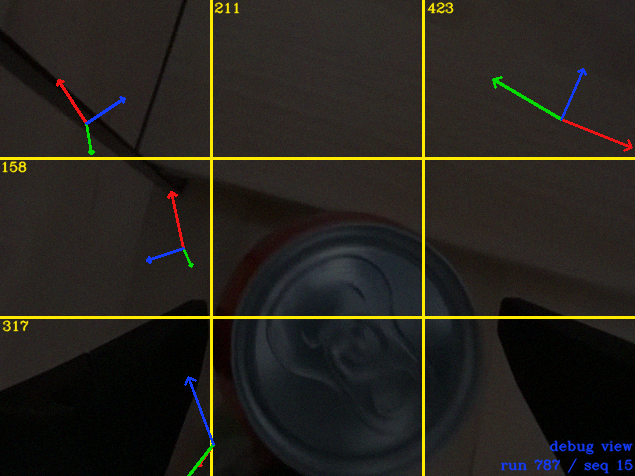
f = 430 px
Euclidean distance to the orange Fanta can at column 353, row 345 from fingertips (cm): 1.5
